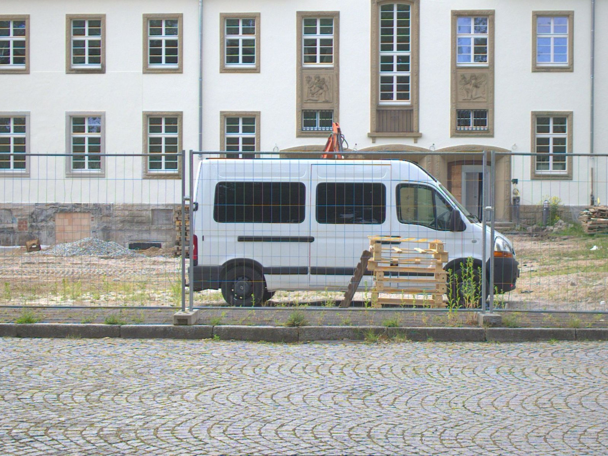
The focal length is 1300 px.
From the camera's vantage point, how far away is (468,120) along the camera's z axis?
48.8 m

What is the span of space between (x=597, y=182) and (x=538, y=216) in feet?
8.23

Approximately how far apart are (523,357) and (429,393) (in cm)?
306

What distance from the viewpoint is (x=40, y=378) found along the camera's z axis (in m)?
11.0

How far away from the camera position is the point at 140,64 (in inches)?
1959

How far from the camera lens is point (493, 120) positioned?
48810mm

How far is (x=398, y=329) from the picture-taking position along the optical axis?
48.4ft

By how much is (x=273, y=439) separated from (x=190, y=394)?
1.89m

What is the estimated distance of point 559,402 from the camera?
9.83m

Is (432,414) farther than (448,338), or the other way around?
(448,338)

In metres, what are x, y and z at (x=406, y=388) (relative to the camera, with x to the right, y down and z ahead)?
(0.83, 1.28, 10.44)

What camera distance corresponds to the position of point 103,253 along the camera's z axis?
41.1 meters

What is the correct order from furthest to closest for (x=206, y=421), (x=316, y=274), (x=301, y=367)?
(x=316, y=274)
(x=301, y=367)
(x=206, y=421)

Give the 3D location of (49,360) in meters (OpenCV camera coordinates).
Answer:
(-2.39, 1.24, 12.26)

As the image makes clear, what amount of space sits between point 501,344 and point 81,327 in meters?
4.81

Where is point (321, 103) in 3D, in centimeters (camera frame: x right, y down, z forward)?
(65, -466, 4914)

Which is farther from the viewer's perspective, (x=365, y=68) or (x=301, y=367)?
(x=365, y=68)

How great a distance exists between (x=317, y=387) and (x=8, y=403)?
2441mm

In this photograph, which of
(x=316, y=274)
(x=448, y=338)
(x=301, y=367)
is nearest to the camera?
(x=301, y=367)

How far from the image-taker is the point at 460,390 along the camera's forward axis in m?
10.4

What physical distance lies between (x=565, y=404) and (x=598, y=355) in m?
3.70

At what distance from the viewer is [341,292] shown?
68.1 ft

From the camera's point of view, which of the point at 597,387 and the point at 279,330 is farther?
the point at 279,330
